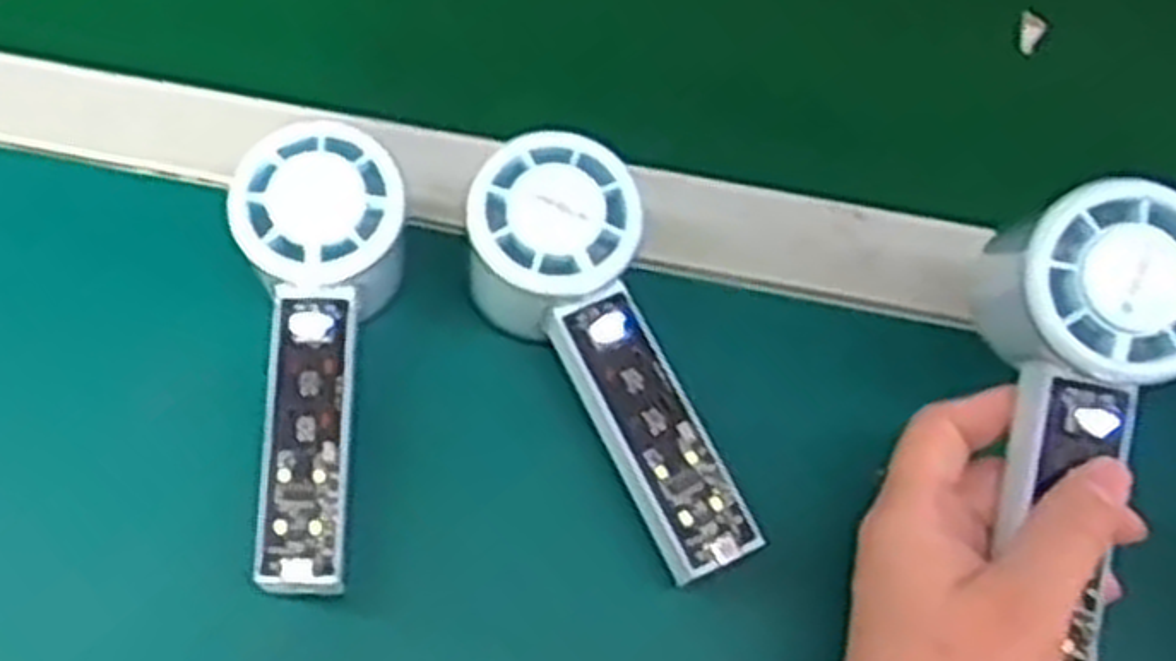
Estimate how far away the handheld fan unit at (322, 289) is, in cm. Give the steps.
Endpoints: (313, 119), (313, 596)
Real span ≈ 16.3 cm
Apparent span = 596 - 119 = 477 px
Focal length ≈ 1290 px
Depth = focal length * real span / apparent span = 1290 * 16.3 / 477 = 44.1 cm
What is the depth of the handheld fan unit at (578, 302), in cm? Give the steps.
Endpoints: (519, 135), (680, 585)
Real span ≈ 16.0 cm
Apparent span = sqrt((680 - 519)^2 + (585 - 135)^2) = 478 px
Depth = focal length * real span / apparent span = 1290 * 16.0 / 478 = 43.2 cm
